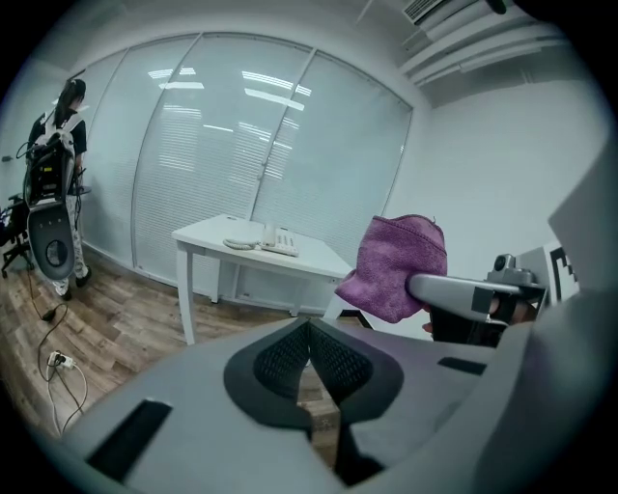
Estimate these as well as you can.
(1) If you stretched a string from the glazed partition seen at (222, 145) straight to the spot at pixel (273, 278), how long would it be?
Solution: about 1.07 m
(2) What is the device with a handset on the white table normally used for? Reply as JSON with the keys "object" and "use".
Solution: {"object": "desk telephone", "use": "making and receiving phone calls"}
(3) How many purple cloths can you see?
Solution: I can see one purple cloth.
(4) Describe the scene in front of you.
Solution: I'm in a bright indoor room with a wood-look floor, a long glass wall with blinds, and a white table against it. A purple cloth is held up on the right by another gripper, while my own dark jaws are at the bottom of the view. At the far left, someone stands with equipment on their back, and cables lie on the floor nearby.
